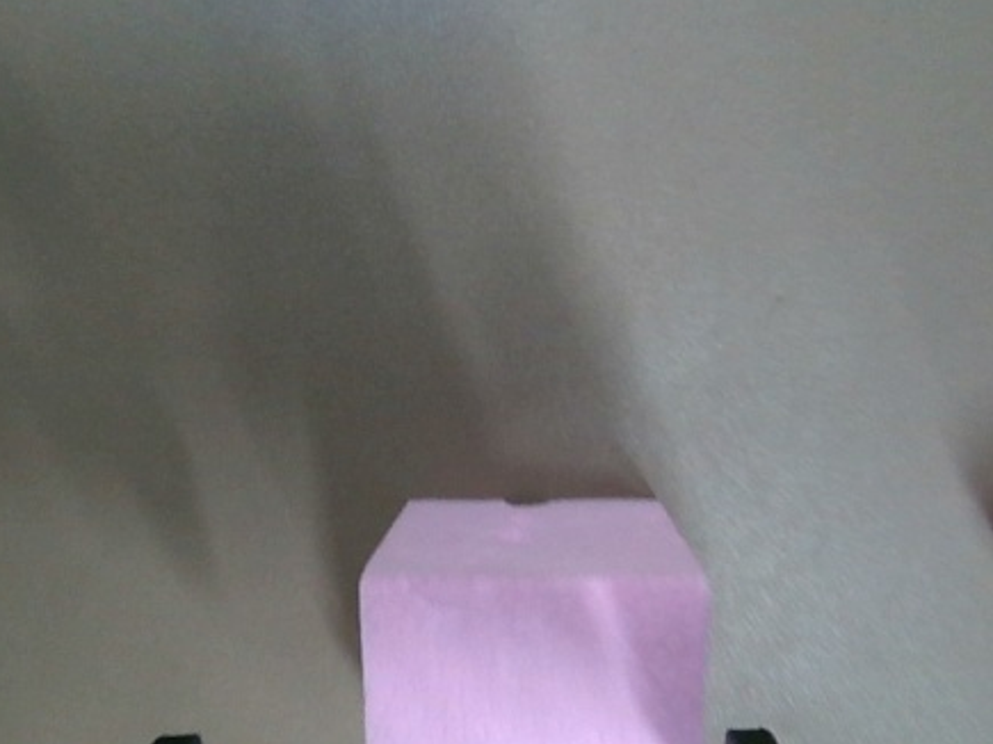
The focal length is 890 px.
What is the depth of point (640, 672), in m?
0.150
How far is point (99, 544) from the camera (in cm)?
21.1
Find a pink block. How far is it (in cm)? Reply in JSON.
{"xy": [533, 633], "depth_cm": 15.0}
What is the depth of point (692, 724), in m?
0.151
